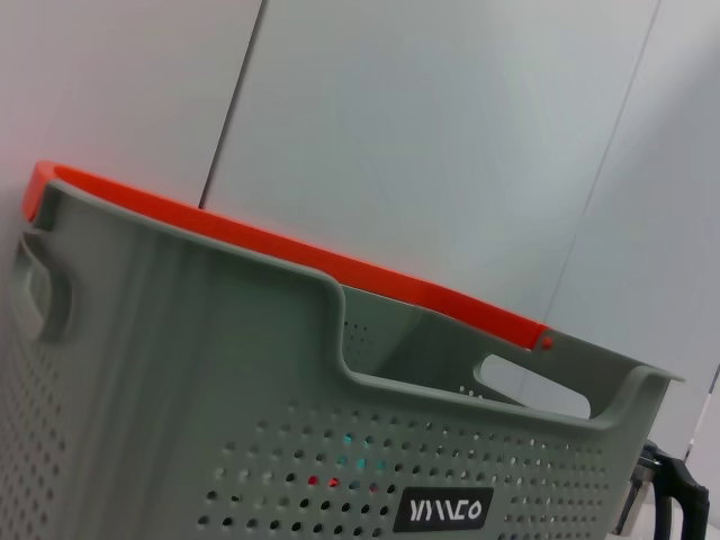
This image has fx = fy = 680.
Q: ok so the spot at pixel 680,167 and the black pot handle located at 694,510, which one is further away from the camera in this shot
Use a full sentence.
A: Of the spot at pixel 680,167 and the black pot handle located at 694,510, the more distant from the viewpoint is the spot at pixel 680,167.
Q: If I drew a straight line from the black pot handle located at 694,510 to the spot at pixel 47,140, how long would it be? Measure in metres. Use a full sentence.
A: Between the black pot handle located at 694,510 and the spot at pixel 47,140, the distance is 0.546 metres.
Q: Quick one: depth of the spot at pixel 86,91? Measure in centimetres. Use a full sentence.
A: The spot at pixel 86,91 appears at a camera distance of 44.1 centimetres.
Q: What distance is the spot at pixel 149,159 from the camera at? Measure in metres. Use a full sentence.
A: The camera sees the spot at pixel 149,159 at a depth of 0.471 metres.
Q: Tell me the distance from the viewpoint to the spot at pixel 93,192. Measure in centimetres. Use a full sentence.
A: From the viewpoint of this photo, the spot at pixel 93,192 is 45.3 centimetres away.
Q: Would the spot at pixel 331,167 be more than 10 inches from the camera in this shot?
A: Yes.
